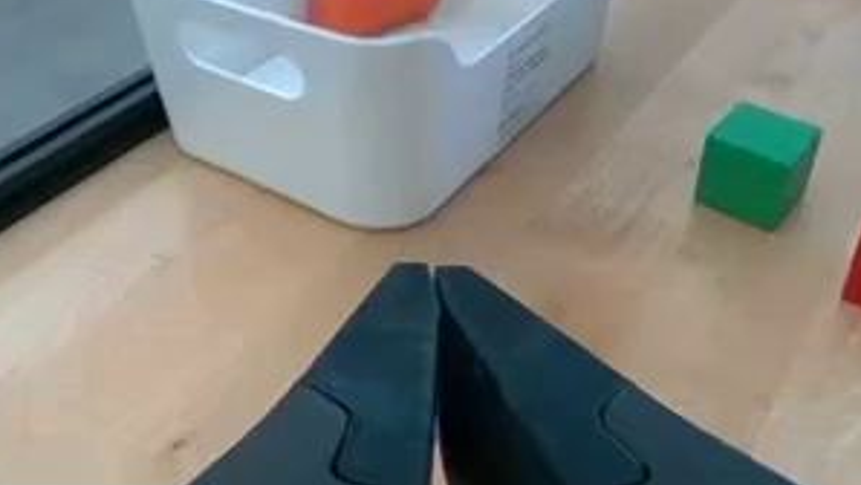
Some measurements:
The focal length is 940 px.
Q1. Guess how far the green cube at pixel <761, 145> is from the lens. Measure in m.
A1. 0.321 m.

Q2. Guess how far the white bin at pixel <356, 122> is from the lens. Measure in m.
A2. 0.310 m.

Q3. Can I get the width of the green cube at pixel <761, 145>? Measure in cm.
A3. 3.5 cm.

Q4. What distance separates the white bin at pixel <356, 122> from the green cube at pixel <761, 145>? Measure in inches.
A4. 5.5 in.

